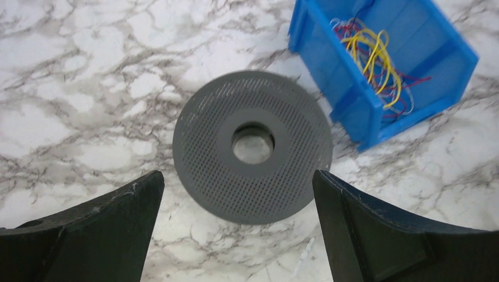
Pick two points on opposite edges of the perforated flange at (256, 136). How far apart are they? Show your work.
Actual size ≈ 19.6 cm
Opposite edges: (216, 215), (286, 78)
Apparent size = √((286 − 216)² + (215 − 78)²) = 154 px
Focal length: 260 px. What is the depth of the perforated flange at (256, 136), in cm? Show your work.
Distance = focal length × actual size / apparent size = 260 × 19.6 / 154 = 33.1 cm
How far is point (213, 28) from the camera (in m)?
0.436
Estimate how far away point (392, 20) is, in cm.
38.1
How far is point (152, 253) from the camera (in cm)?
34.3
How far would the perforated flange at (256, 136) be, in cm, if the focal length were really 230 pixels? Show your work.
Distance = focal length × actual size / apparent size = 230 × 19.6 / 154 = 29.3 cm
